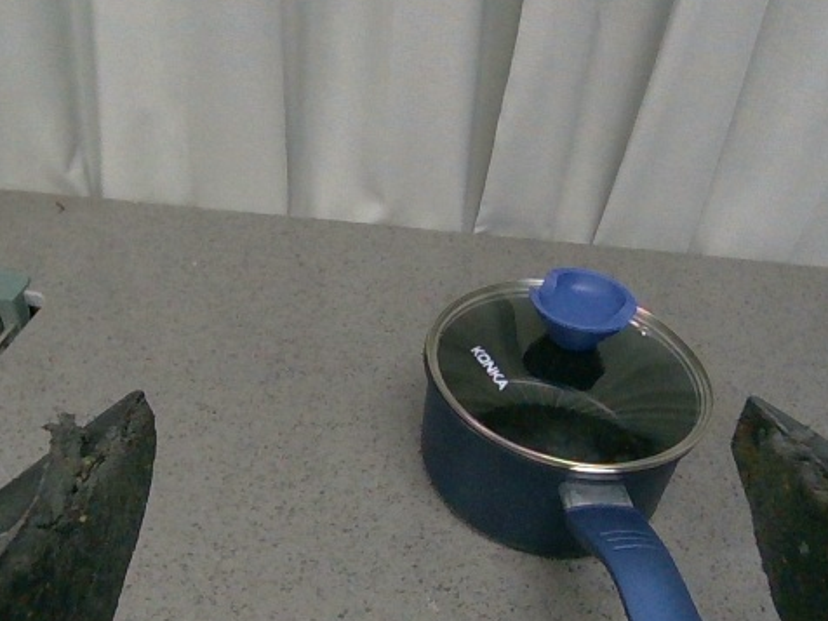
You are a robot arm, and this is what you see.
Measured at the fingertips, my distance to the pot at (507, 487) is 29 centimetres.
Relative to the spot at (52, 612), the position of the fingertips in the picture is higher.
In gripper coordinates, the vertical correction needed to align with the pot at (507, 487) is 21 centimetres down.
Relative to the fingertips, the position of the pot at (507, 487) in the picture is lower.
